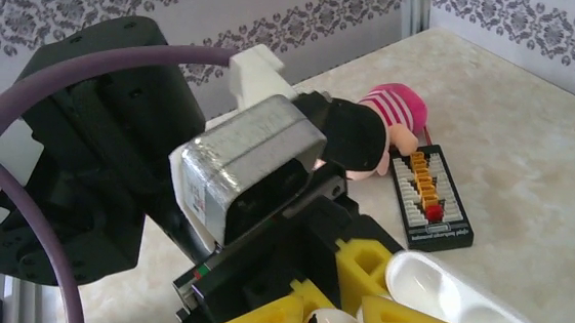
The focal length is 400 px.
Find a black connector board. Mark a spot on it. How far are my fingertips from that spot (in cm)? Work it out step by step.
Where the fingertips would meet: at (330, 318), depth ≈ 9.3 cm
Black connector board: at (436, 223), depth ≈ 42.7 cm
Ahead = object depth - fingertip depth = 42.7 - 9.3 = 33.4 cm
Right of the fingertips ≈ 11.4 cm
Down from the fingertips ≈ 2.5 cm
Total distance = sqrt(ahead^2 + right^2 + down^2) = sqrt(33.4^2 + 11.4^2 + 2.5^2) = 35.4 cm
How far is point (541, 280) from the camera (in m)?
0.383
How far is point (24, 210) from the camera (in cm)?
18.1
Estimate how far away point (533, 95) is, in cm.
58.0
